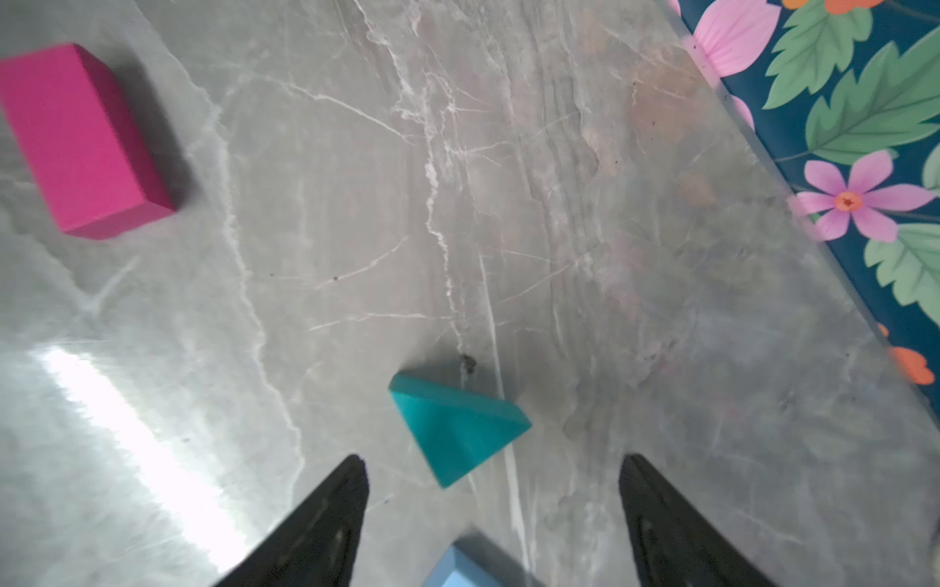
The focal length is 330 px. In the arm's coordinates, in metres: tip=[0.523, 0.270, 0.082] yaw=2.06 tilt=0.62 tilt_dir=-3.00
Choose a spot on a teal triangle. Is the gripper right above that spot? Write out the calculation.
Teal triangle: pixel (461, 424)
Where the gripper would land: (469, 441)
Gap right in the picture: about -0.003 m
Gap up in the picture: about 0.006 m
Picture right, in the arm's axes = (cos(yaw), sin(yaw)) = (cos(2.06), sin(2.06)) = (-0.470, 0.883)
Picture up, in the arm's axes = (-sin(yaw), cos(yaw)) = (-0.883, -0.470)
Move = gap right * picture right + gap up * picture up = -0.003 * (-0.470, 0.883) + 0.006 * (-0.883, -0.470) = (-0.004, -0.005) m
Target = tip + move = (0.523, 0.270) + (-0.004, -0.005) = (0.519, 0.265) m
Length of the move = sqrt((-0.004)^2 + (-0.005)^2) = 0.006 m
Lined up (within 0.02 m)? 0.006 < 0.02, so yes
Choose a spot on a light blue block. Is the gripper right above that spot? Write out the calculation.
Light blue block: pixel (452, 563)
Where the gripper would land: (469, 441)
Gap right in the picture: about -0.003 m
Gap up in the picture: about -0.052 m
Picture right, in the arm's axes = (cos(yaw), sin(yaw)) = (cos(2.06), sin(2.06)) = (-0.470, 0.883)
Picture up, in the arm's axes = (-sin(yaw), cos(yaw)) = (-0.883, -0.470)
Move = gap right * picture right + gap up * picture up = -0.003 * (-0.470, 0.883) + (-0.052) * (-0.883, -0.470) = (0.047, 0.022) m
Target = tip + move = (0.523, 0.270) + (0.047, 0.022) = (0.570, 0.292) m
Length of the move = sqrt(0.047^2 + 0.022^2) = 0.052 m
Lined up (within 0.02 m)? 0.052 >= 0.02, so no
